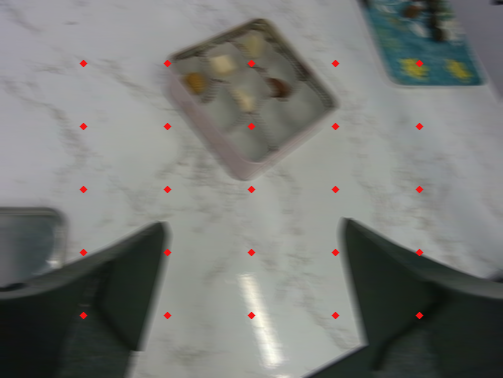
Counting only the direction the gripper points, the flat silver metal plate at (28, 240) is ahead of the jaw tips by 8 centimetres.
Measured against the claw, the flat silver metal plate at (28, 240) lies left.
